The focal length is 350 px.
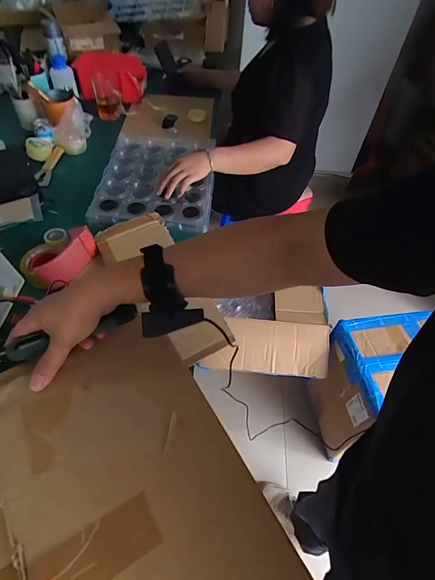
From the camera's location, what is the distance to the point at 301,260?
35.3 centimetres

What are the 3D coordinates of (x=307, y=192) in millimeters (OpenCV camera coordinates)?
(372, -405, 1442)

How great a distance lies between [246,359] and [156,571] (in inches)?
30.62

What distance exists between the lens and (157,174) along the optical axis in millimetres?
982

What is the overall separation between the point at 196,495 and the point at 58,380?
0.620 ft

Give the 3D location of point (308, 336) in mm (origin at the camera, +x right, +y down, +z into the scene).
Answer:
(282, 145, 1077)

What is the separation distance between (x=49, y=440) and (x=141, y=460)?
0.092m

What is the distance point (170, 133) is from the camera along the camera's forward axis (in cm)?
116.8

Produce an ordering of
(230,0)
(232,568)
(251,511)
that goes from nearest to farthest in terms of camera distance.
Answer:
(232,568)
(251,511)
(230,0)

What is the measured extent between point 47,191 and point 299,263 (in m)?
0.829

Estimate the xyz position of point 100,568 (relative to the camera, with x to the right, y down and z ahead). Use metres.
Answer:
(-0.097, 0.231, 0.288)

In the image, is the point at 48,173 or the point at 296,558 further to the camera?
the point at 48,173

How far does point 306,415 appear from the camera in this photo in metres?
1.227

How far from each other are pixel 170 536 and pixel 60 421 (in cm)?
15.4

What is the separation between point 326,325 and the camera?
1091 millimetres

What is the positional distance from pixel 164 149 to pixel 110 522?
3.175ft

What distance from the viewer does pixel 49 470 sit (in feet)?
1.073

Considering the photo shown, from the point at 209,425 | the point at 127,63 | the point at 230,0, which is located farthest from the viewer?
the point at 230,0

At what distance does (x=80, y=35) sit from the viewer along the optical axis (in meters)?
1.259

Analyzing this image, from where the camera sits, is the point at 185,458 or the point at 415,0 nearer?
the point at 185,458

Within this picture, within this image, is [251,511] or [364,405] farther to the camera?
[364,405]

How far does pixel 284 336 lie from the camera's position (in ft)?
3.546

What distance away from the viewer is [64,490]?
318 mm
